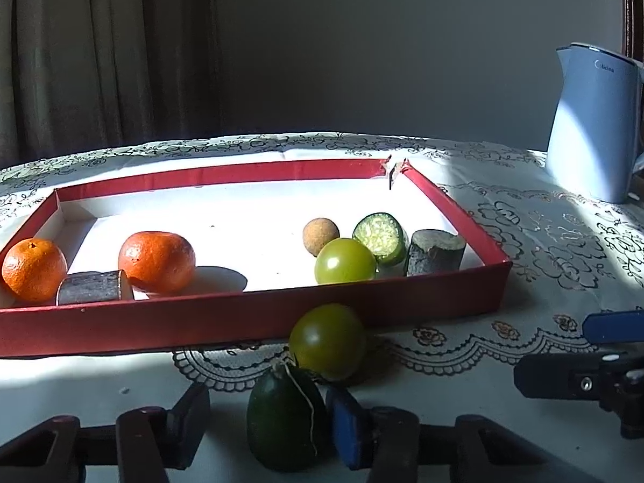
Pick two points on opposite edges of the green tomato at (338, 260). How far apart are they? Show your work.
Actual size: about 3.3 cm
Endpoints: (315, 262), (374, 258)
Apparent size = sqrt((374 - 315)^2 + (262 - 258)^2) = 59 px
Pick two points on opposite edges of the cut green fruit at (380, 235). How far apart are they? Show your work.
Actual size: about 3.5 cm
Endpoints: (364, 217), (403, 259)
Apparent size = sqrt((403 - 364)^2 + (259 - 217)^2) = 57 px
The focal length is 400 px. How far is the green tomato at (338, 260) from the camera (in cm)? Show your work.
Distance from the camera = focal length * actual size / apparent size = 400 * 3.3 / 59 = 22.4 cm
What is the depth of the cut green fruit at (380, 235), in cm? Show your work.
Distance from the camera = focal length * actual size / apparent size = 400 * 3.5 / 57 = 24.6 cm
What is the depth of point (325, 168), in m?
0.345
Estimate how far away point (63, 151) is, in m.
0.672
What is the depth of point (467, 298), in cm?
20.5
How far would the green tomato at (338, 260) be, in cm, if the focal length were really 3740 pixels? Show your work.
Distance from the camera = focal length * actual size / apparent size = 3740 * 3.3 / 59 = 209.2 cm
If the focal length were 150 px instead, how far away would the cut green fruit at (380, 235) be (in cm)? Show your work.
Distance from the camera = focal length * actual size / apparent size = 150 * 3.5 / 57 = 9.2 cm
